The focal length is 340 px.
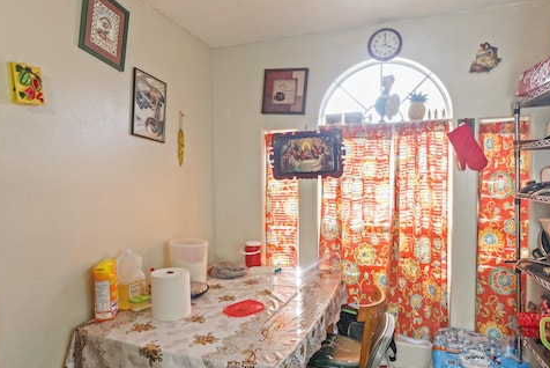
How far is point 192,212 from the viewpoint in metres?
2.45

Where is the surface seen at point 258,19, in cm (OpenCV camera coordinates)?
(-11, -107, 227)

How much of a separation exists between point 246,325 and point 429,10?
2.16 m

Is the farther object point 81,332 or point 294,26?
point 294,26

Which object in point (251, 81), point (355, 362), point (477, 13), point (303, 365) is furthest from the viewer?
point (251, 81)

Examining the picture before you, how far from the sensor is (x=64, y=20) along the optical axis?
4.89 ft

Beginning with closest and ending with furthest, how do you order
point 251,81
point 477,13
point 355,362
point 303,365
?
point 303,365
point 355,362
point 477,13
point 251,81

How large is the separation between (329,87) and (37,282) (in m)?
2.09

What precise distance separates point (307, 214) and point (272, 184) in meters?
0.37

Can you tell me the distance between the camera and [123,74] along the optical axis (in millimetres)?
1812

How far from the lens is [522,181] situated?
214 centimetres

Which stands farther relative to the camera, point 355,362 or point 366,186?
point 366,186

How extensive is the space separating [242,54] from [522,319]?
2505 mm

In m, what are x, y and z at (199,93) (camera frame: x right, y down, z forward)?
(-0.57, -0.68, 2.56)

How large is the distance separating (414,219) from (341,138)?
0.73 meters

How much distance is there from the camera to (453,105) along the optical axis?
7.35ft

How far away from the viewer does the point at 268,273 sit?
2193 mm

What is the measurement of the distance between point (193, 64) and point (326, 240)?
63.0 inches

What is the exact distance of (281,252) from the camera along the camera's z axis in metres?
2.62

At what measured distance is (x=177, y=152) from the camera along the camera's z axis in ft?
7.49

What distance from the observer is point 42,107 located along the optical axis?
1385 mm

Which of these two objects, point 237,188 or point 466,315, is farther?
point 237,188

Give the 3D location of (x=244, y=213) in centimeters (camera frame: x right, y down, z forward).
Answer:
(-25, 24, 270)
